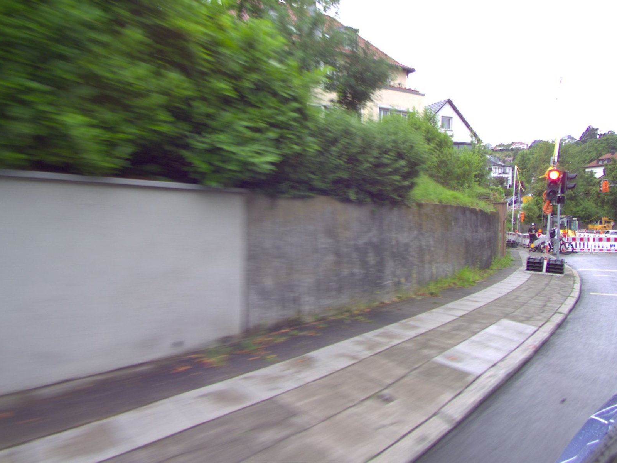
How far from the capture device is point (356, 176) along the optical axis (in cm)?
588

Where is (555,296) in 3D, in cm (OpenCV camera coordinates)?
(494, 126, 786)

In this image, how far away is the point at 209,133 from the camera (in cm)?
375

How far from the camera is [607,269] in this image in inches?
550

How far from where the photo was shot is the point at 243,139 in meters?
4.17

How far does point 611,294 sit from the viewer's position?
8831 mm

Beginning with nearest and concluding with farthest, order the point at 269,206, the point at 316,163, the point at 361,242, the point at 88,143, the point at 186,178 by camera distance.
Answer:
the point at 88,143, the point at 186,178, the point at 269,206, the point at 316,163, the point at 361,242

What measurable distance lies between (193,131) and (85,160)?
1.35 meters

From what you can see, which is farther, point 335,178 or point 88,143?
point 335,178

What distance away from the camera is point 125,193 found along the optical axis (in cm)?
346

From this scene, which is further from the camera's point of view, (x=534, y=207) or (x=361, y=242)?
(x=534, y=207)

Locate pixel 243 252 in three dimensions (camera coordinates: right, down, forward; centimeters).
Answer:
(-77, 25, 457)

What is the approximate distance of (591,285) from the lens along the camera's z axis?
10080 mm

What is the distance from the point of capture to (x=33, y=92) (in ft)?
9.18

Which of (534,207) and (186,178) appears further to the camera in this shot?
(534,207)

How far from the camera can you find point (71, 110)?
307 cm

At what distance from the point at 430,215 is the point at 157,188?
20.3 ft

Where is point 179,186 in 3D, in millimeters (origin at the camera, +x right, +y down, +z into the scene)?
(-1291, -436, 3775)

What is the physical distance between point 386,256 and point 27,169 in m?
5.43

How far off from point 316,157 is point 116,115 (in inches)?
124

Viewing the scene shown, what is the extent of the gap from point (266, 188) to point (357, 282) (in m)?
2.29

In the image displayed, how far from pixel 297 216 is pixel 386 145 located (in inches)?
79.0

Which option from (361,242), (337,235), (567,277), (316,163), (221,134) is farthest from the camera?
(567,277)
